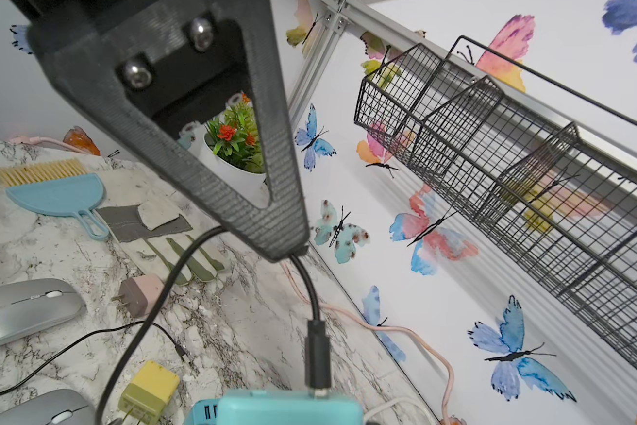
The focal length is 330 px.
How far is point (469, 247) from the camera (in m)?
0.515
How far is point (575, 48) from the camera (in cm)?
41.4
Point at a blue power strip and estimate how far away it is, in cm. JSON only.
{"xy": [204, 414], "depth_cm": 32.2}
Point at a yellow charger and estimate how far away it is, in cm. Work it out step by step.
Position in the image: (148, 391)
Opposite edges: (129, 382), (166, 405)
Size in the image = sqrt((166 - 129)**2 + (405 - 382)**2) = 44 px
Real size ~ 4.1 cm
Distance = focal length * real size / size in the image = 330 * 4.1 / 44 = 30.7 cm
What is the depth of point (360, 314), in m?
0.647
